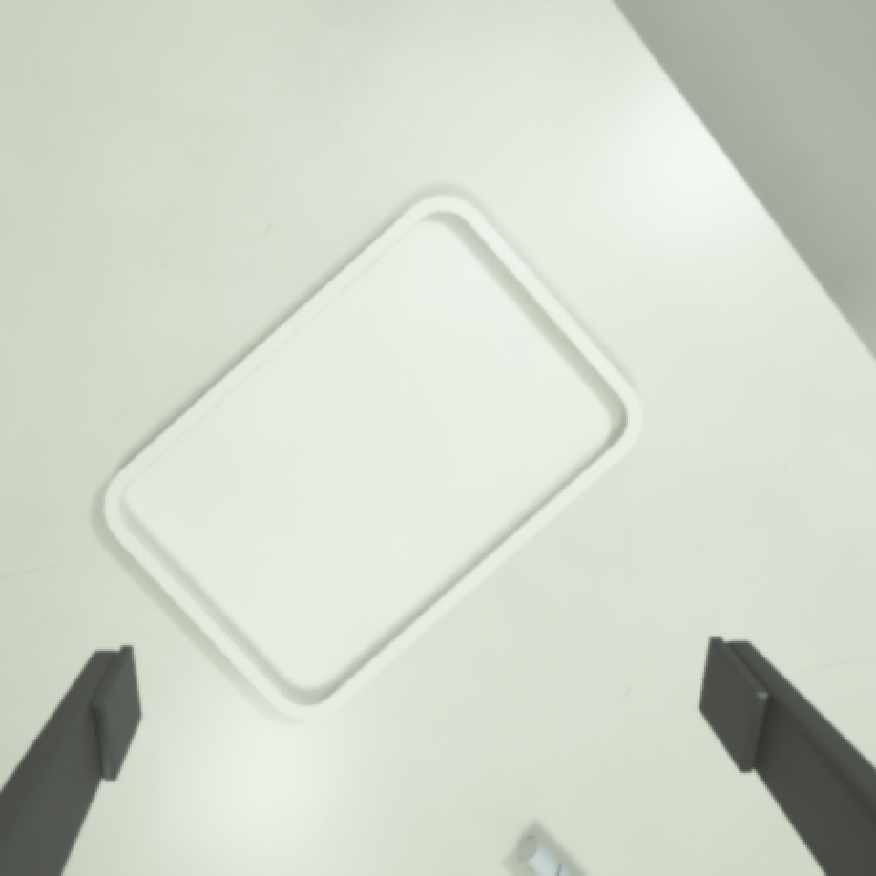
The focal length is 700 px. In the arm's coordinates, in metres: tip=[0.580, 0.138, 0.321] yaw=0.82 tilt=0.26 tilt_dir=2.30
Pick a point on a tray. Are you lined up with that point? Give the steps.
Tray: pixel (375, 458)
Spot straight below the gripper: (368, 482)
Offset right in the picture: about 0.004 m
Offset up in the picture: about 0.012 m
Picture right, in the arm's axes = (cos(yaw), sin(yaw)) = (cos(0.82), sin(0.82)) = (0.682, 0.731)
Picture up, in the arm's axes = (-sin(yaw), cos(yaw)) = (-0.731, 0.682)
Move = offset right * picture right + offset up * picture up = 0.004 * (0.682, 0.731) + 0.012 * (-0.731, 0.682) = (-0.006, 0.011) m
New position = tip + move = (0.580, 0.138) + (-0.006, 0.011) = (0.574, 0.149) m
Distance to move = sqrt((-0.006)^2 + 0.011^2) = 0.013 m
Lined up (within 0.02 m)? 0.013 < 0.02, so yes
